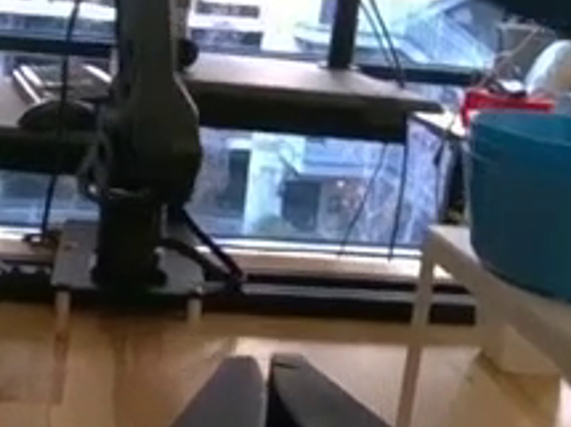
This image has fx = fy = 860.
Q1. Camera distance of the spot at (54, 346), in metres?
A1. That's 0.612 metres.

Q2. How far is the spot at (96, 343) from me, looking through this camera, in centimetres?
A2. 62.7 centimetres.

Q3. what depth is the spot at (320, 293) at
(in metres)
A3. About 0.751 metres.

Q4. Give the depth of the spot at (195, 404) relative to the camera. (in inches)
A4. Maybe 3.4 inches.

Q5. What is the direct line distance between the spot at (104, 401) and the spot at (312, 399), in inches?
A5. 18.8 inches

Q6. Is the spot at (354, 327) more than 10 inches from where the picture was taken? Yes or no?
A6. Yes

